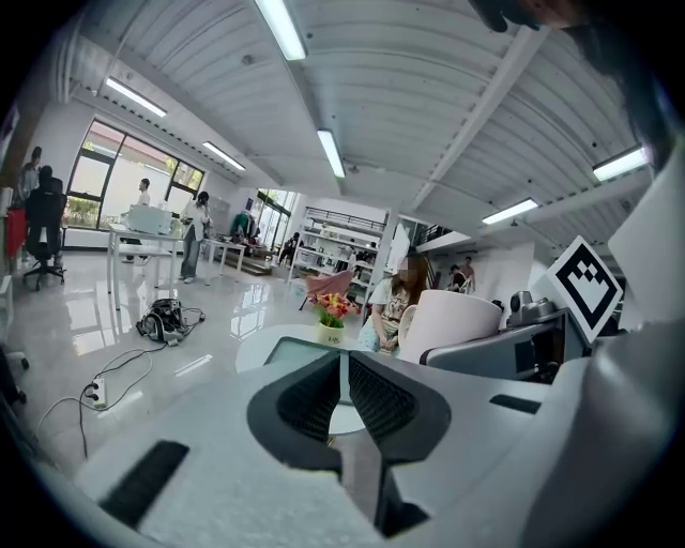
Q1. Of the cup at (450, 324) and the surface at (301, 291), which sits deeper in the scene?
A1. surface at (301, 291)

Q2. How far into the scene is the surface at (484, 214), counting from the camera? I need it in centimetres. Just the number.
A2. 280.6

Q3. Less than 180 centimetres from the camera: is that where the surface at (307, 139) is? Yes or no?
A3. no

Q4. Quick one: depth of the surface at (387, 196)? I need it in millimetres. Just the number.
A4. 3727

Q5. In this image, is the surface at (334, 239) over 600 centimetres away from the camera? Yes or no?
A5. no

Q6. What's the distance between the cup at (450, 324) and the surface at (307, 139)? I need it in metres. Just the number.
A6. 3.241

